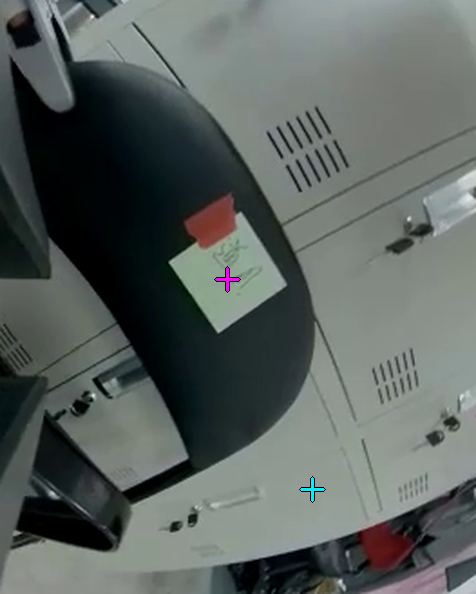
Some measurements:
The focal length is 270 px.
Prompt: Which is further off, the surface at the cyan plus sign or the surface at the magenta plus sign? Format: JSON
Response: {"result": "surface at the cyan plus sign"}

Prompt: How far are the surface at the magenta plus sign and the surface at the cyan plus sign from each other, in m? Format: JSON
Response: {"result_m": 0.39}

